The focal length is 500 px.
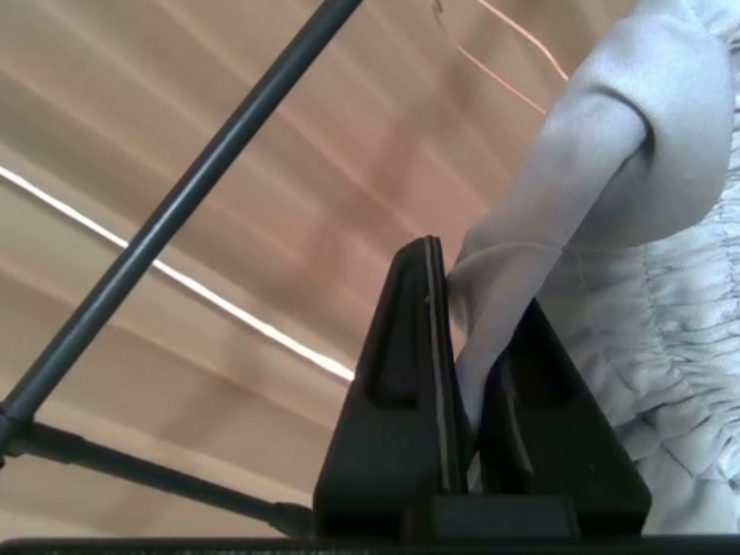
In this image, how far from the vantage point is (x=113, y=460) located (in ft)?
1.337

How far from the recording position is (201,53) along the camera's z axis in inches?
22.73

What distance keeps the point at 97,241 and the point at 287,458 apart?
0.479 meters

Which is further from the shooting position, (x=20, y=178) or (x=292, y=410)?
(x=292, y=410)

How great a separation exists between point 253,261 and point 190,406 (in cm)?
24.7

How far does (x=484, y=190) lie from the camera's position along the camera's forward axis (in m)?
0.826

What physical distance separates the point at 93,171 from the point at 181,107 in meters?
0.119

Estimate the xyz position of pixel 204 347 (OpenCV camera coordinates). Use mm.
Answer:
(-235, 100, 740)

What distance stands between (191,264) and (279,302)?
13.4 centimetres

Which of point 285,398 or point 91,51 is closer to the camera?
point 91,51

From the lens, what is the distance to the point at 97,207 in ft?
1.911

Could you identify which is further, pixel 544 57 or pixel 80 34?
pixel 544 57

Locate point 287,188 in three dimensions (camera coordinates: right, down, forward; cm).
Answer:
(-10.7, -11.8, 67.5)

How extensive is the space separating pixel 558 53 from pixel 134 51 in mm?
611

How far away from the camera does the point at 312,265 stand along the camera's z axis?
73.9cm

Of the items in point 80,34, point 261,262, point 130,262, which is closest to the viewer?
point 130,262

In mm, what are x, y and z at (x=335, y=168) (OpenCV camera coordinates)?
(-46, -150, 697)

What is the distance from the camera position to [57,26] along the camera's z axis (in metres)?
0.514

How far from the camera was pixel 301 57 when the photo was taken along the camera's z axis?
14.25 inches

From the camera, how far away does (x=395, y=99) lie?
68.9 centimetres

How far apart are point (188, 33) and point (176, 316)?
0.349 metres

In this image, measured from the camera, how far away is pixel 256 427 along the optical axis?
2.729 ft

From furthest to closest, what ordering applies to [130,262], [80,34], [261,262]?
[261,262] > [80,34] > [130,262]
